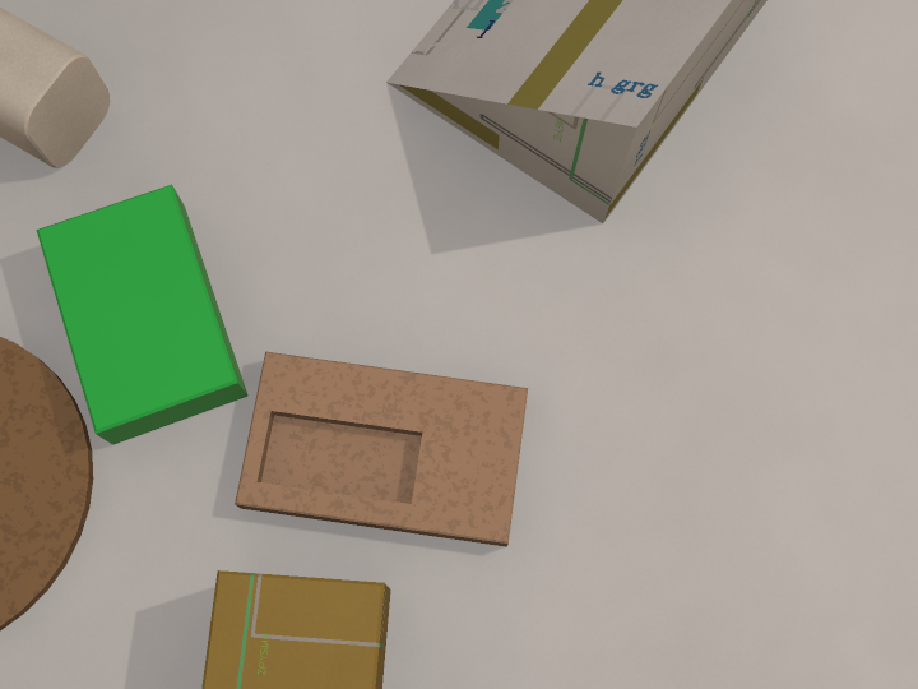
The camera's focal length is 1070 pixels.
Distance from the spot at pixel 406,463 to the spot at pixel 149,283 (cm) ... 8.9 centimetres
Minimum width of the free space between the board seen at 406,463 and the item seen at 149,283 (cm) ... 0.4 centimetres
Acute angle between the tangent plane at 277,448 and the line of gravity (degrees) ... 90°
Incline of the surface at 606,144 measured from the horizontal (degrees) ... 90°
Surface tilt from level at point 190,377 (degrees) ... 0°
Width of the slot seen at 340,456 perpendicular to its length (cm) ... 2.0 centimetres
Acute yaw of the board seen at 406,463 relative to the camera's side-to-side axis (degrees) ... 8°
